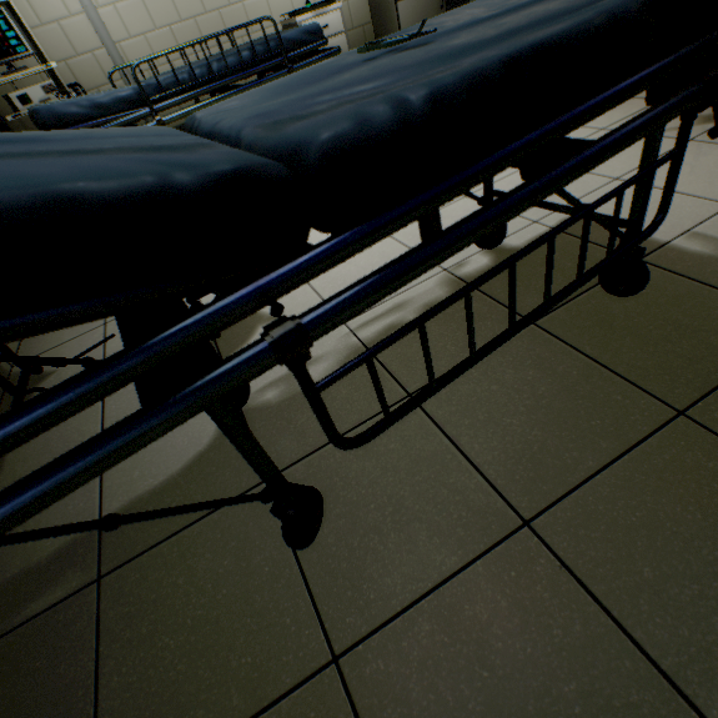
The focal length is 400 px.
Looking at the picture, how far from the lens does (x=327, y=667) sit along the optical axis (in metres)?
0.80

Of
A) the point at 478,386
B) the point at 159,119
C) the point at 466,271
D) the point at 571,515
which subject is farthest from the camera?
the point at 159,119

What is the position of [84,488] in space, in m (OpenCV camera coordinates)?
(-0.91, 0.43, 1.34)

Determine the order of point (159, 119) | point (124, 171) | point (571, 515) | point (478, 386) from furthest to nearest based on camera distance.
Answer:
point (159, 119) → point (478, 386) → point (571, 515) → point (124, 171)

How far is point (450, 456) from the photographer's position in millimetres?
1071

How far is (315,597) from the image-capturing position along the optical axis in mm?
905

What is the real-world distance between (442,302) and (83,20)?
4868 millimetres

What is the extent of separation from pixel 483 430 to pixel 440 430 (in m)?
0.12

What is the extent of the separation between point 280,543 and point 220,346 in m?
0.98

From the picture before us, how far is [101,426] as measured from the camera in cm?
156

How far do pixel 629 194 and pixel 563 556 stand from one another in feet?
5.53

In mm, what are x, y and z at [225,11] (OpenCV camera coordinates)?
(-1312, -3415, 4023)

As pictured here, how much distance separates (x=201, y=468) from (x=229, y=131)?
0.96 metres

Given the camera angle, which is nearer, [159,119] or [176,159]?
[176,159]

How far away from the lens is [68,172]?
44 cm

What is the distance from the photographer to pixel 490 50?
2.24 feet

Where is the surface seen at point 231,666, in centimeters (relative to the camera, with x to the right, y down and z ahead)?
(-27, 66, 85)

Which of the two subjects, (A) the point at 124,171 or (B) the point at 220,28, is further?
(B) the point at 220,28

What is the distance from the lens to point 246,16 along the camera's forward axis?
4.11 meters

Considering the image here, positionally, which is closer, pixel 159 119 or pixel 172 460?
pixel 172 460

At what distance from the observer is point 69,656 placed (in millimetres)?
958

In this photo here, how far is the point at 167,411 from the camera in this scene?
0.49 m

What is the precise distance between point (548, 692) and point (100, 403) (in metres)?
1.75
